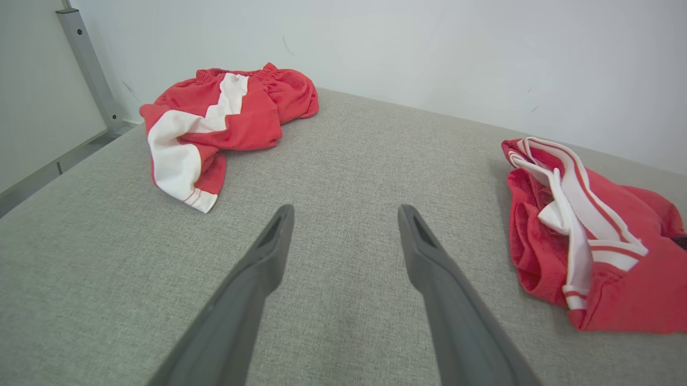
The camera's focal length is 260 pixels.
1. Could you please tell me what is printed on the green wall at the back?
The wall at the back is actually white rather than green, and no print is visible on it.
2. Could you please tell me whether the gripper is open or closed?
The gripper is open.
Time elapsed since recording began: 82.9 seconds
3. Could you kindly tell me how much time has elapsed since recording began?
82.9 seconds have elapsed since recording began.
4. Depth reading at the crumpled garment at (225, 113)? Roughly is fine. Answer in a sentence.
The distance between the camera and the crumpled garment at (225, 113) comes out to 27 centimetres.
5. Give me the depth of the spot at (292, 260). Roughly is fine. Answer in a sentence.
Measured from the camera, the spot at (292, 260) is 18 centimetres away.
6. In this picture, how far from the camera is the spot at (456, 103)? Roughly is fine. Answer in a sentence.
Seen from the camera, the spot at (456, 103) lies at a depth of 59 centimetres.
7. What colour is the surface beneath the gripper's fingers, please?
Grey
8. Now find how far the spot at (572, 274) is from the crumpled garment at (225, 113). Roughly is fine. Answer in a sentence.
The direct distance between the crumpled garment at (225, 113) and the spot at (572, 274) works out to 32 centimetres.
